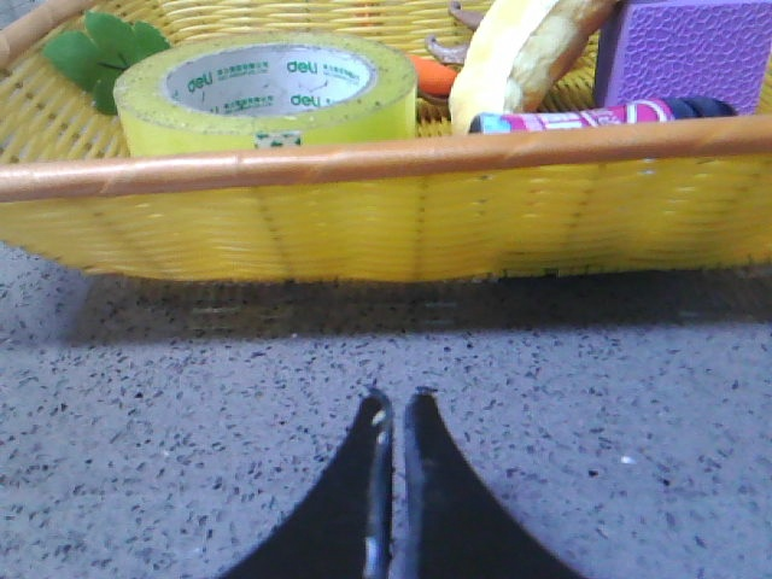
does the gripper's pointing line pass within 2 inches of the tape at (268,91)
Nope
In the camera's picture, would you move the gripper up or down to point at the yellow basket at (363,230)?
Up
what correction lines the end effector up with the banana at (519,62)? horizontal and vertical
Right 2.4 inches, up 2.7 inches
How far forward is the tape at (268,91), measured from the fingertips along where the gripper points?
7.1 inches
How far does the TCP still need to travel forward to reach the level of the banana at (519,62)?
7.4 inches
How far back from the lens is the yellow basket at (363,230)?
6.7 inches
